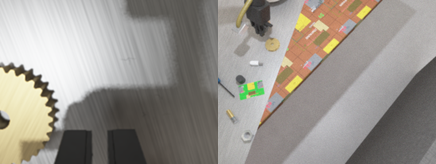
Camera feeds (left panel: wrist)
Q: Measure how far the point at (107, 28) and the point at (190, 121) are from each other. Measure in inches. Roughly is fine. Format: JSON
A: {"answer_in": 3}
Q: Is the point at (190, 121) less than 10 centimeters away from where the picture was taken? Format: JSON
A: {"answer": false}
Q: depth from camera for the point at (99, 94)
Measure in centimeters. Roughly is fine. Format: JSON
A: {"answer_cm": 13}
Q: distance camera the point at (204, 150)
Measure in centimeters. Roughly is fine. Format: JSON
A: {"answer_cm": 14}
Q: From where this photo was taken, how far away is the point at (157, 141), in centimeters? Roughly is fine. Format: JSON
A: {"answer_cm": 13}
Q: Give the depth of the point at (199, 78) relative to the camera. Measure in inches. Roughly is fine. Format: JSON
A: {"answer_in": 5}
